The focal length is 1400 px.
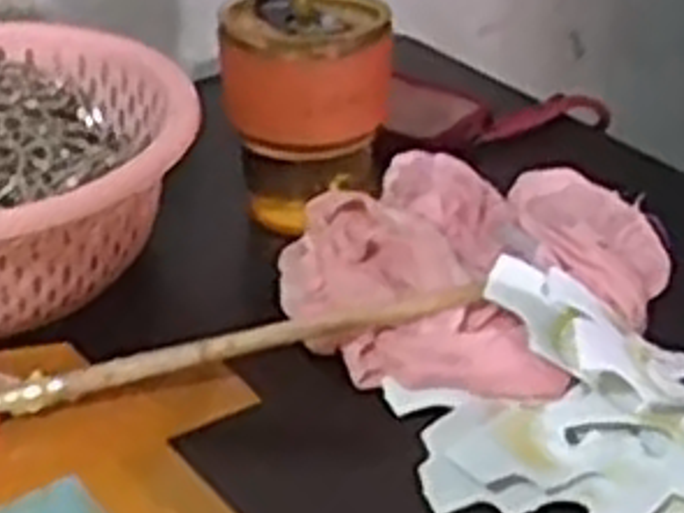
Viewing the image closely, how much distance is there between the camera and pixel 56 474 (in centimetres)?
56.0

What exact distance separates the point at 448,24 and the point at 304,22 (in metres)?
0.276

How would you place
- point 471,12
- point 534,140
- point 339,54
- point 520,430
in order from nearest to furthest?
point 520,430 < point 339,54 < point 534,140 < point 471,12

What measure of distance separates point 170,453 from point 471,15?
482 millimetres

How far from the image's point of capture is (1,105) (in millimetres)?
699

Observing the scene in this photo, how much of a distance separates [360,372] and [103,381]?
111 mm

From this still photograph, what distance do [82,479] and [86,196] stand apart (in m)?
0.135

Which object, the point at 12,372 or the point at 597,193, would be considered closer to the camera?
the point at 12,372

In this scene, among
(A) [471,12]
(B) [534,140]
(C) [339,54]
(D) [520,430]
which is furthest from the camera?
(A) [471,12]

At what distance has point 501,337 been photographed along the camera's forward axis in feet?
1.938

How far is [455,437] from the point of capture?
21.48 inches

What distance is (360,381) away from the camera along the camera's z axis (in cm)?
60.9

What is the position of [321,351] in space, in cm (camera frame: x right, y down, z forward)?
(-0.9, 4.2, 62.1)

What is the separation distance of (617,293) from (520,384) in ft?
0.231

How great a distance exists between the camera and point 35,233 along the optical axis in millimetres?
604

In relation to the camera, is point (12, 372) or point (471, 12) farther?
point (471, 12)

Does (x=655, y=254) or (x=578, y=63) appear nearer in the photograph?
(x=655, y=254)

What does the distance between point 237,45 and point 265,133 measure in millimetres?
46

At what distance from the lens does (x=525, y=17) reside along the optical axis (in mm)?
989

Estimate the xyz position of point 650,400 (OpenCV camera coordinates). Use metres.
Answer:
(0.120, 0.056, 0.553)

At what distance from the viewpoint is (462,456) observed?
537 millimetres

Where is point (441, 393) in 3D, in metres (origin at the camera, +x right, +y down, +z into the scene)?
(0.042, 0.058, 0.598)

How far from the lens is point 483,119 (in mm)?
782
